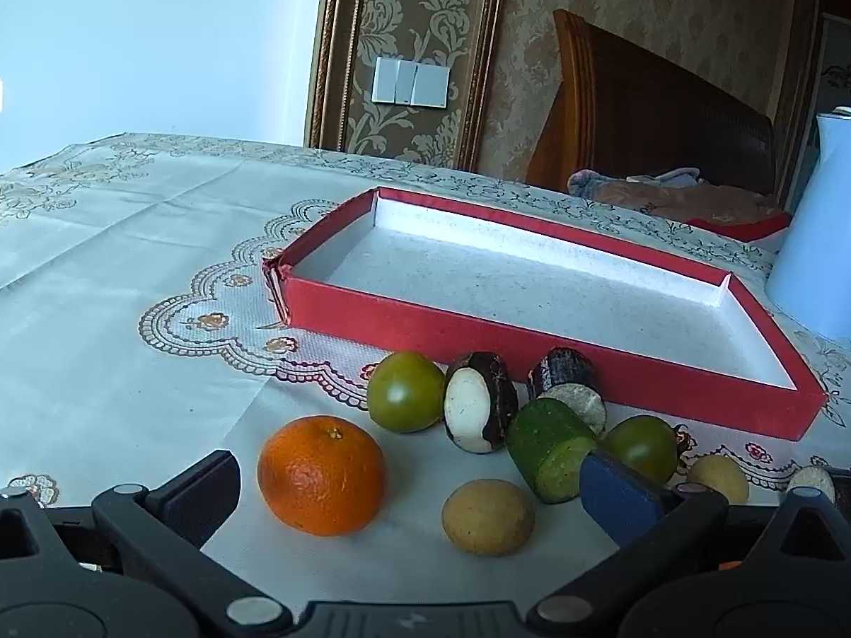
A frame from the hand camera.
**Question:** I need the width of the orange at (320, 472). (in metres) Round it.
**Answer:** 0.04

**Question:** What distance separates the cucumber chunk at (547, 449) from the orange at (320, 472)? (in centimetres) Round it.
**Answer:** 9

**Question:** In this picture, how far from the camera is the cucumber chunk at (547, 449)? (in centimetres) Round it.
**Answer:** 19

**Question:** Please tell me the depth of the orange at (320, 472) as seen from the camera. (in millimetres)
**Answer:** 160

